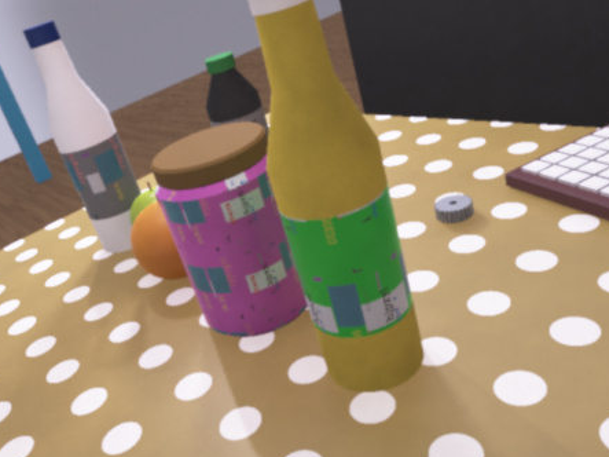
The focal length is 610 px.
Which one is more in the foreground, the gear at pixel (454, 208) or the jar at pixel (230, 229)? Answer: the jar
Work out how far the bottle at pixel (85, 141) is from the camera's viewpoint. Give it in inches. Answer: approx. 22.4 inches
Say which is nearer to the lens: the spot at pixel (447, 335) or the spot at pixel (114, 175). Answer: the spot at pixel (447, 335)
Estimate the camera's range to the spot at pixel (171, 258). Give it in inches. Answer: approx. 19.6 inches
Range to the spot at pixel (239, 325), in inches? Answer: approx. 16.6 inches
Depth reading at the spot at pixel (220, 245), in inches? Answer: approx. 15.4 inches
Checking: how far is the spot at pixel (261, 252) from my camera right now, in inches? Answer: approx. 15.7 inches
